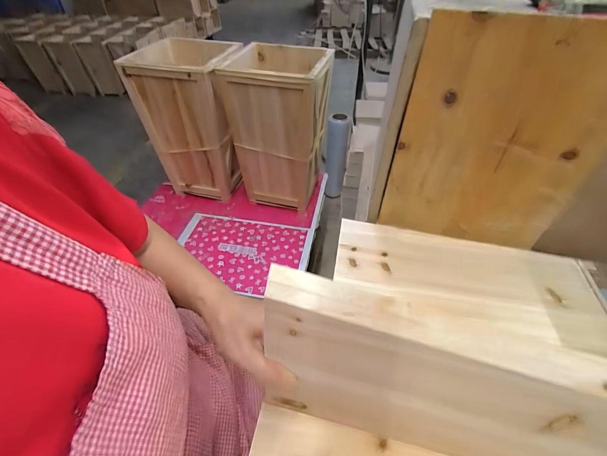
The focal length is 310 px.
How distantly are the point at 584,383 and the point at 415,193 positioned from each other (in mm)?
381

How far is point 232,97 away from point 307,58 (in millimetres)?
253

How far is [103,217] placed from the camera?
0.939 ft

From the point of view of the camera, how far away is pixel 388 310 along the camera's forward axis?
220mm

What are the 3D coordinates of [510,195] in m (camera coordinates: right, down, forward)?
(0.340, -0.054, 0.503)

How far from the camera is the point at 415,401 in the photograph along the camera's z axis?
0.279 meters

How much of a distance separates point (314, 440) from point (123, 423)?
227mm

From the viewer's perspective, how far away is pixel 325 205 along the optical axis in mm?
1733

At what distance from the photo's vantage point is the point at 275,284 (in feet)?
0.750

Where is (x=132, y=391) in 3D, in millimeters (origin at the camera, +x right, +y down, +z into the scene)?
(-119, 114, 213)

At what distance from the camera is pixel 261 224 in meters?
1.009

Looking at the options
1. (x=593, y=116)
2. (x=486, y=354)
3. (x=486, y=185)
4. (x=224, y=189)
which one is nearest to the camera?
(x=486, y=354)

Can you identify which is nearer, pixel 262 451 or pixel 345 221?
pixel 262 451

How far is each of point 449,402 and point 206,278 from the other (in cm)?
26.3

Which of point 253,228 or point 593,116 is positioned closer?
point 593,116

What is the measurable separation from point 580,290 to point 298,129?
2.219 feet

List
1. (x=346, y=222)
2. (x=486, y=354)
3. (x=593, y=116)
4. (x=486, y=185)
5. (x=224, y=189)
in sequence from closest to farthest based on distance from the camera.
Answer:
(x=486, y=354), (x=593, y=116), (x=486, y=185), (x=346, y=222), (x=224, y=189)

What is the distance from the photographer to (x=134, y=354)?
0.220m

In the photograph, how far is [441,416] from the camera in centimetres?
28.6

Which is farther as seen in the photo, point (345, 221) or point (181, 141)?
point (181, 141)

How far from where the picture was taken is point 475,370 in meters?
0.224

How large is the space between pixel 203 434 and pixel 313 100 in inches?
27.43

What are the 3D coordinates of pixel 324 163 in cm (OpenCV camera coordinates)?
(11.2, -33.8, 160.4)
